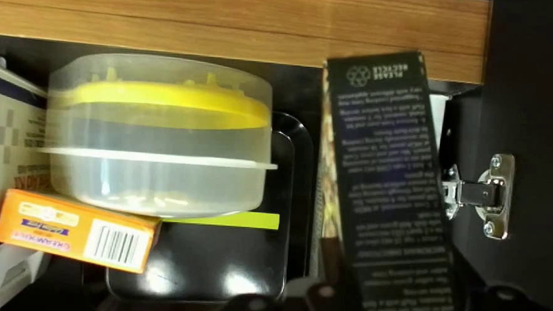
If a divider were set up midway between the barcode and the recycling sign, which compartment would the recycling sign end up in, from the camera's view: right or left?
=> Right
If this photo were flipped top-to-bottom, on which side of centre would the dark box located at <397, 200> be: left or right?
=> Right
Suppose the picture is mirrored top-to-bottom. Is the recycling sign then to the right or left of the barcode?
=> Right
